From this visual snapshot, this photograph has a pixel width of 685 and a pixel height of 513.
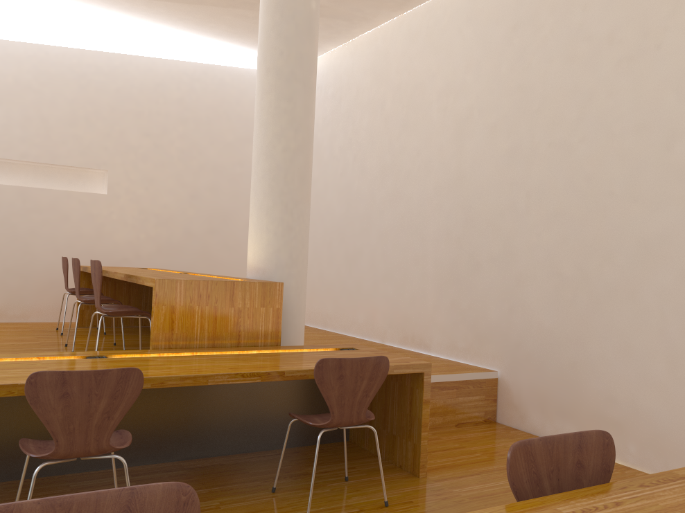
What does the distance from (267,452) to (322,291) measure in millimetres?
3508

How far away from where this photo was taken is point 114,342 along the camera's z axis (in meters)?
4.94

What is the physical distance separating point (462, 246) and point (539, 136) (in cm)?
109

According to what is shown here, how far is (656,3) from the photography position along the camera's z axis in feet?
11.8

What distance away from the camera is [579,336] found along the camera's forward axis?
13.0 ft

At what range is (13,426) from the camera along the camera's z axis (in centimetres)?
293

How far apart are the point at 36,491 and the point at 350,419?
58.3 inches

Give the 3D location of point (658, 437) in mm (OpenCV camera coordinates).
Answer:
(1779, 1023, 3474)

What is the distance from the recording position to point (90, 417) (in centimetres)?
217

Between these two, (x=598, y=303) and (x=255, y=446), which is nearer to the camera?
(x=255, y=446)

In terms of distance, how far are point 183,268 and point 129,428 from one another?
400cm

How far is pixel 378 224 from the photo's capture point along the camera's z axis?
19.9 ft

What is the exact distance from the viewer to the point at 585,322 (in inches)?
155

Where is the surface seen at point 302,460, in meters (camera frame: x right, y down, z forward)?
(-0.22, 1.14, 3.45)

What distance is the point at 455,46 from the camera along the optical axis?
516cm

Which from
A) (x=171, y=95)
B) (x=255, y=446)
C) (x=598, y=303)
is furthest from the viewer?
(x=171, y=95)

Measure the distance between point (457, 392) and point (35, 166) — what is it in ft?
16.3

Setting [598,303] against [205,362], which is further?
[598,303]

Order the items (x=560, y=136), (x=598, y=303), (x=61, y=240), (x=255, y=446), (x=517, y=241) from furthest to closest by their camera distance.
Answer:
(x=61, y=240) → (x=517, y=241) → (x=560, y=136) → (x=598, y=303) → (x=255, y=446)

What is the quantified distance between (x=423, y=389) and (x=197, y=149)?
4825 mm

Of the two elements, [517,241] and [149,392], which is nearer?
[149,392]

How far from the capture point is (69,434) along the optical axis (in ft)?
7.04

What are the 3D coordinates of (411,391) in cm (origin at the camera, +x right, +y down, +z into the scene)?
(37, 73, 334)
